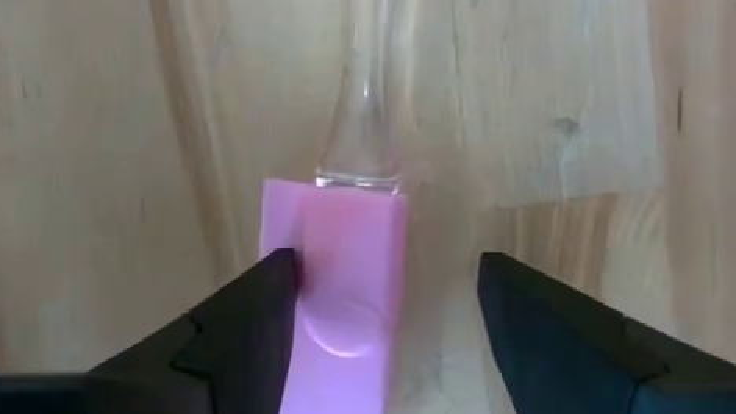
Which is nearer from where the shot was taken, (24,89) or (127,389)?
(127,389)

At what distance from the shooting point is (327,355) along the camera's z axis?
10.3 centimetres

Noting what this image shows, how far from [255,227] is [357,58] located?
0.040 m

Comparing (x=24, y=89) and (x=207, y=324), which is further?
(x=24, y=89)

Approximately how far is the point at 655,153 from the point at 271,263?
3.32 inches

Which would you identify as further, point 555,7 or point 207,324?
point 555,7

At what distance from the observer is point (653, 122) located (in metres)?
0.109

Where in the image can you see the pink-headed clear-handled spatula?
[347, 321]

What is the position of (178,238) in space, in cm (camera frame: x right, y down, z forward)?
(-4.0, 0.7, 10.6)

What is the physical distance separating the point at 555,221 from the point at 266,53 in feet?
0.232

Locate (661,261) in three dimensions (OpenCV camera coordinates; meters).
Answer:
(0.065, 0.012, 0.115)

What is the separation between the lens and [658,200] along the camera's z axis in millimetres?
112

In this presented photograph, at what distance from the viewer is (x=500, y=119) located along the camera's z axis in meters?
0.107

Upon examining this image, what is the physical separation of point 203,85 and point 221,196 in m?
0.023

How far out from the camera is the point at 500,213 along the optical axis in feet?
0.362

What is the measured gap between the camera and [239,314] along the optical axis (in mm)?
75

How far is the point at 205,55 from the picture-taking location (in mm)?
100

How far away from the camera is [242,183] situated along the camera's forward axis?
10.3 cm
